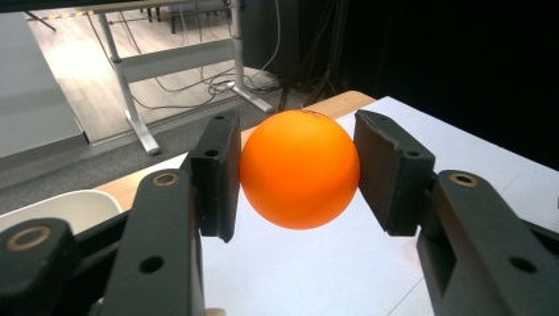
how much farther is the point at (442,167) compared to the ball located at (299,170)
[meters] Number only. -> 0.390
What's the camera depth reading for the point at (499,191)? [meters] Number only. -> 0.444
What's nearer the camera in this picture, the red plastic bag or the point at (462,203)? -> No red plastic bag visible
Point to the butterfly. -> Not in view
